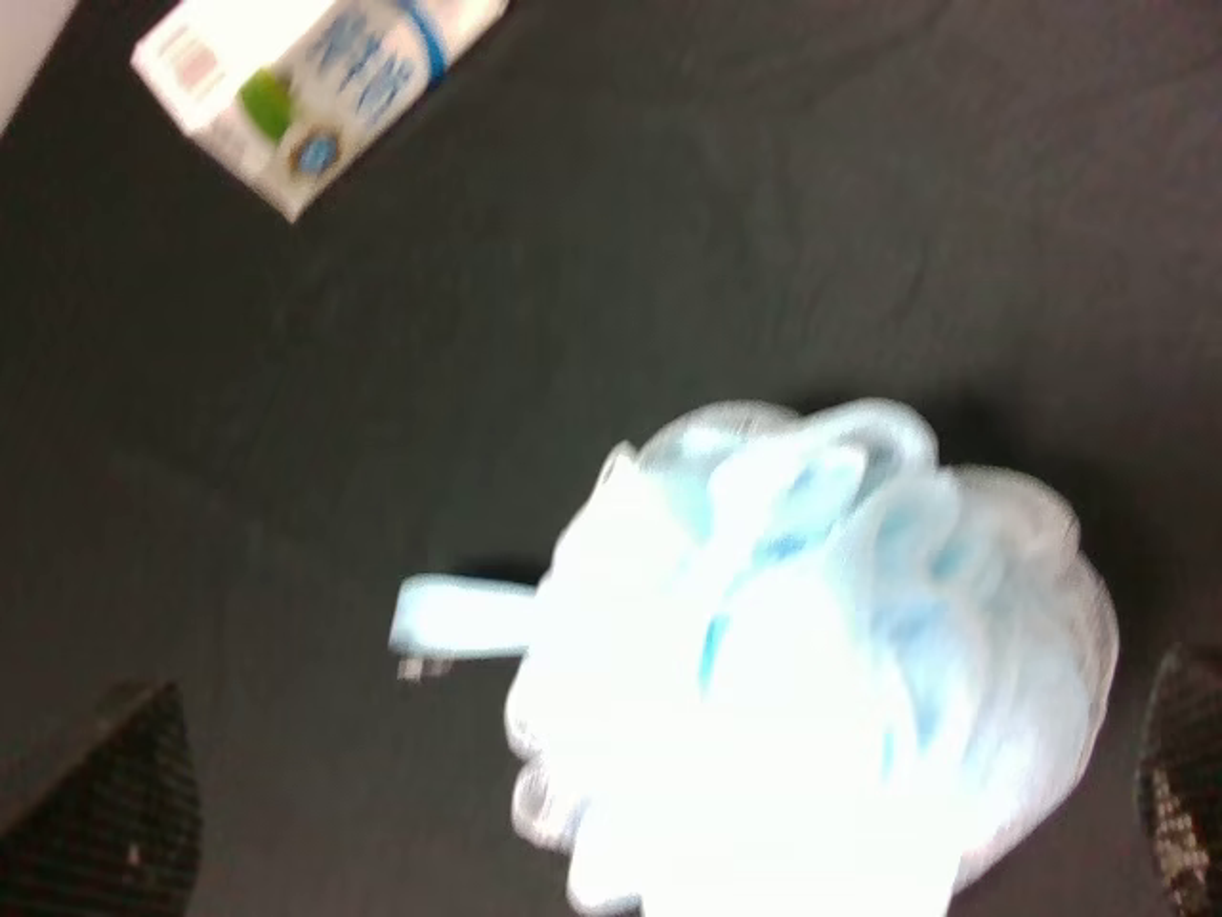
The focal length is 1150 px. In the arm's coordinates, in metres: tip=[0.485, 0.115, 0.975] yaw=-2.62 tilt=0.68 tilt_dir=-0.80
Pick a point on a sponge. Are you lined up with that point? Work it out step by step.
Sponge: pixel (823, 650)
Spot straight below the gripper: (759, 751)
Offset right in the picture ~ 0.015 m
Offset up in the picture ~ 0.022 m
Picture right, in the arm's axes = (cos(yaw), sin(yaw)) = (cos(-2.62), sin(-2.62)) = (-0.867, -0.498)
Picture up, in the arm's axes = (-sin(yaw), cos(yaw)) = (0.498, -0.867)
Move = offset right * picture right + offset up * picture up = 0.015 * (-0.867, -0.498) + 0.022 * (0.498, -0.867) = (-0.002, -0.027) m
New position = tip + move = (0.485, 0.115) + (-0.002, -0.027) = (0.483, 0.088) m
Distance to move = sqrt((-0.002)**2 + (-0.027)**2) = 0.027 m
Lined up (within 0.02 m)? 0.027 >= 0.02, so no
